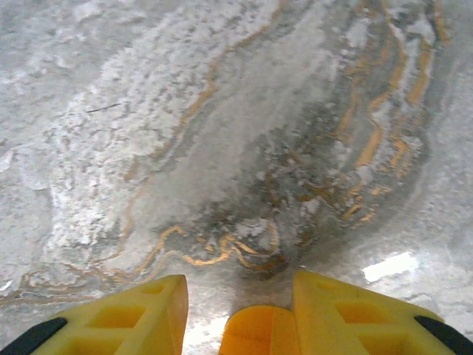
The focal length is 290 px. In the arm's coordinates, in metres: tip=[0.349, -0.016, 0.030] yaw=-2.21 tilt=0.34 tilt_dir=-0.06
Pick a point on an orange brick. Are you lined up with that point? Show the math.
Orange brick: pixel (255, 333)
Spot straight below the gripper: (248, 265)
Error right in the picture ~ 0.004 m
Error up in the picture ~ -0.020 m
Picture right, in the arm's axes = (cos(yaw), sin(yaw)) = (cos(-2.21), sin(-2.21)) = (-0.597, -0.803)
Picture up, in the arm's axes = (-sin(yaw), cos(yaw)) = (0.803, -0.597)
Move = error right * picture right + error up * picture up = 0.004 * (-0.597, -0.803) + (-0.020) * (0.803, -0.597) = (-0.018, 0.009) m
Target = tip + move = (0.349, -0.016) + (-0.018, 0.009) = (0.331, -0.007) m
Length of the move = sqrt((-0.018)**2 + 0.009**2) = 0.02012 m
Lined up (within 0.02 m)? 0.02012 >= 0.02, so no
